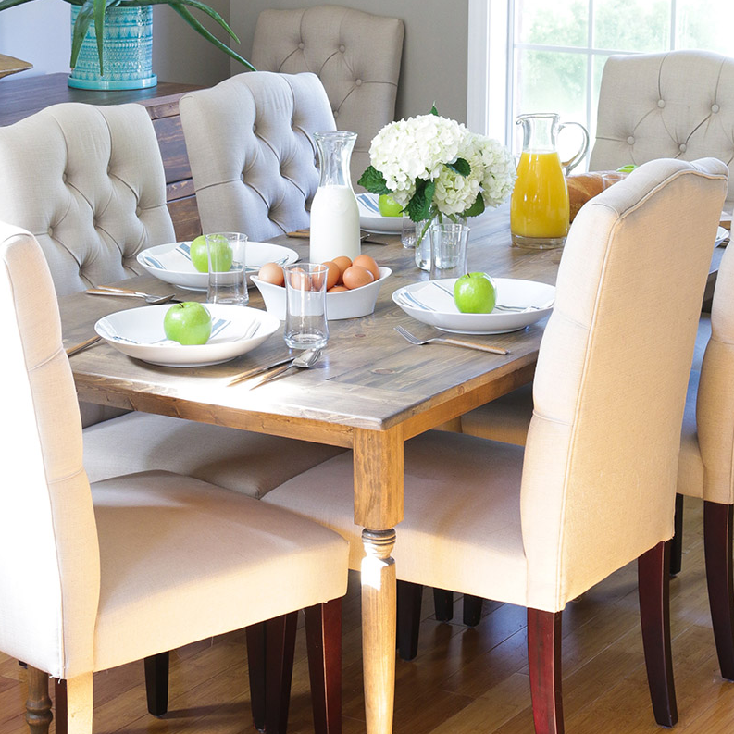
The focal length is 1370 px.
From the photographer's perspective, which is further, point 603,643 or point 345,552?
point 603,643

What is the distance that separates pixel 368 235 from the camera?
291 centimetres

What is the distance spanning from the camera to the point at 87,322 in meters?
2.24

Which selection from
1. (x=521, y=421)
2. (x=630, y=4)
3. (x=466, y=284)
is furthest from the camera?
(x=630, y=4)

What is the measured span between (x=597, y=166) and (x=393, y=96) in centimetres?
89

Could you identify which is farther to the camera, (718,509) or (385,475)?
(718,509)

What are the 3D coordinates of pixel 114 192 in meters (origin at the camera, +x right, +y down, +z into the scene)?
(-0.50, -0.34, 2.70)

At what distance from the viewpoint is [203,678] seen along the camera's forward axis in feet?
8.18

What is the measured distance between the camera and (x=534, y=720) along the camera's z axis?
83.1 inches

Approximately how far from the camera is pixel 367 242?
286 centimetres

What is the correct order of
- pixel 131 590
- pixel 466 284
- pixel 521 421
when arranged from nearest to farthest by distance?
pixel 131 590 → pixel 466 284 → pixel 521 421

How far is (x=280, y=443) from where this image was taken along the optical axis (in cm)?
239

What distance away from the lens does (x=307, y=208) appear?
3.30 meters

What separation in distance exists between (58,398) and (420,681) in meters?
1.09

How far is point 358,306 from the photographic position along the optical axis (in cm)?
228

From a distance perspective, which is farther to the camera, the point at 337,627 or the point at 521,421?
the point at 521,421

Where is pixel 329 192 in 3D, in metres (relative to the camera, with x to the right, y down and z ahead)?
(-0.07, -0.31, 2.46)

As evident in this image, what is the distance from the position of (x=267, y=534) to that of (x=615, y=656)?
35.9 inches

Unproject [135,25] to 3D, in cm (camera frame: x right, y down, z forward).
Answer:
(-64, -94, 380)

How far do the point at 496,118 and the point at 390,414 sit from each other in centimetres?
252

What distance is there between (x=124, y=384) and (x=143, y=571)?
279mm

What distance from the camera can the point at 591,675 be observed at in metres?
2.50

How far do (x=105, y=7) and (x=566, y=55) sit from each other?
1.34m
